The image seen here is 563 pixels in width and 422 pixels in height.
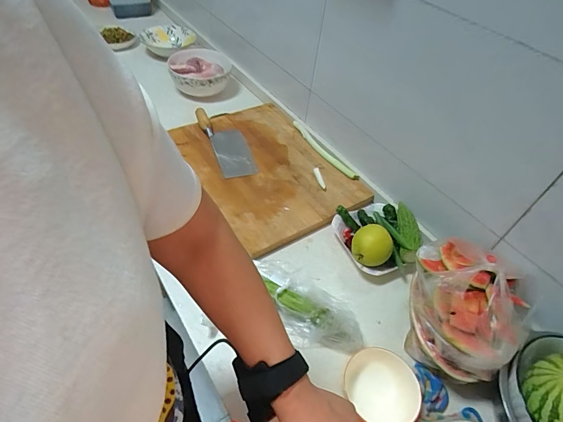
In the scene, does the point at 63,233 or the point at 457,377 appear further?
the point at 457,377

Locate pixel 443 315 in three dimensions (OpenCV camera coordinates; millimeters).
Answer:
(254, 164, 549)

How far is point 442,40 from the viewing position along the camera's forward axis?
2.474 feet

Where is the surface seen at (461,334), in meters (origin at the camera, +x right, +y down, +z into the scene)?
(0.278, 0.192, 0.540)

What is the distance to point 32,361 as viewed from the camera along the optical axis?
0.547 feet

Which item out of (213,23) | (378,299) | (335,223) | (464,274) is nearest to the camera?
(464,274)

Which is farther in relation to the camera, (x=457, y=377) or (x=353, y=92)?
(x=353, y=92)

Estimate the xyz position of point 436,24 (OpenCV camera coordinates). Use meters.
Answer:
(0.301, -0.362, 0.677)

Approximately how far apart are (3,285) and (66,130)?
0.08 meters

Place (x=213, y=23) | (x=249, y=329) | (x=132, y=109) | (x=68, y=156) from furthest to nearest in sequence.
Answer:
(x=213, y=23), (x=249, y=329), (x=132, y=109), (x=68, y=156)

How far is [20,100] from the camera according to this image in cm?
16.6

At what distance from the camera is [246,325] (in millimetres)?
354

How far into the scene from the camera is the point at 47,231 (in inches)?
6.79

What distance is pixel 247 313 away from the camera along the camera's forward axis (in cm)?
35.6

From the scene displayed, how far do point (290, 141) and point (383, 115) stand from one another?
0.50 meters

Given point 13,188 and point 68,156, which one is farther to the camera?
point 68,156

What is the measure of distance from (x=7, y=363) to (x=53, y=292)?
3.4cm

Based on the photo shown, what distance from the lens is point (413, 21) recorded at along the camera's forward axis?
718 millimetres

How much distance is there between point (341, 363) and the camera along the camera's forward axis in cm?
62.3

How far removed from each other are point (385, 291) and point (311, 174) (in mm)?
347

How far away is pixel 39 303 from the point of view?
0.17 m

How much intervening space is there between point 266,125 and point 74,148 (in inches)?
34.65

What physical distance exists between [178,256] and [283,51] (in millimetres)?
844
